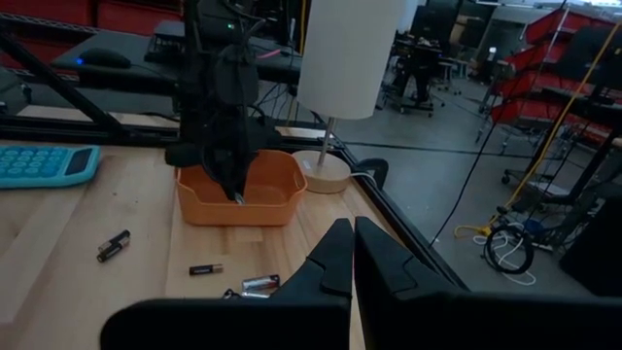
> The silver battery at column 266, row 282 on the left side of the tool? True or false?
true
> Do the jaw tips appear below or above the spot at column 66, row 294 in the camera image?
above
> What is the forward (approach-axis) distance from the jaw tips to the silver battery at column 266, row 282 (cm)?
around 24.6 cm
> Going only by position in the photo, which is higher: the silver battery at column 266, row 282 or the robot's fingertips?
the robot's fingertips
